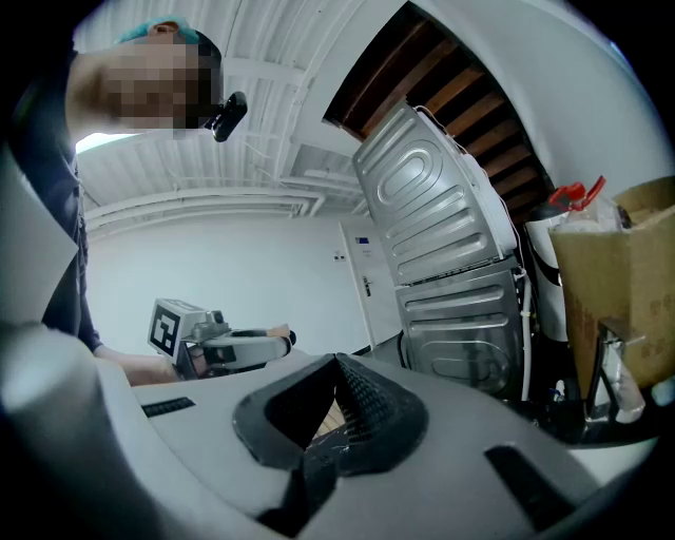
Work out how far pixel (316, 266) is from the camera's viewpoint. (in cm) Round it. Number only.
221
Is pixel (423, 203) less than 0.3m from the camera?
Nope
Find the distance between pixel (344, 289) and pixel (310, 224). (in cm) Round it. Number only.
111
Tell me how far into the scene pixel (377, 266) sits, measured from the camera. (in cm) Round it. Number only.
273
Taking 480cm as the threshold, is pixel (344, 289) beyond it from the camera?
Nope
